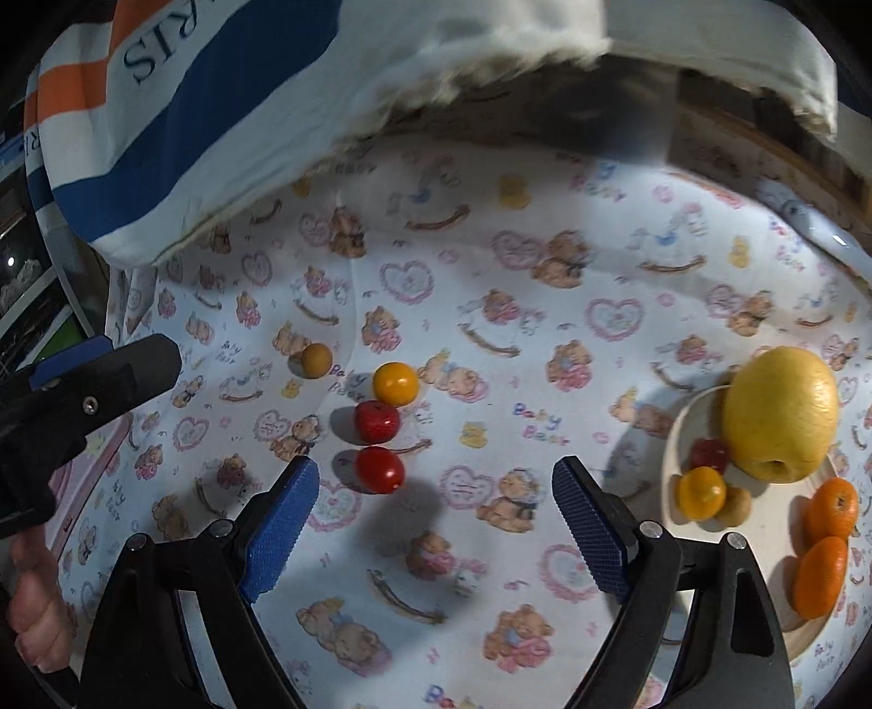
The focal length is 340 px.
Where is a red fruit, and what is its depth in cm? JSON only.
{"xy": [376, 422], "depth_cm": 17.9}
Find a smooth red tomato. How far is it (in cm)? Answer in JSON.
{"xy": [709, 451], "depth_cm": 14.3}
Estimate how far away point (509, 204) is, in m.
0.154
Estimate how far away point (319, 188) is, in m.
0.178
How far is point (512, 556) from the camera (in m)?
0.140
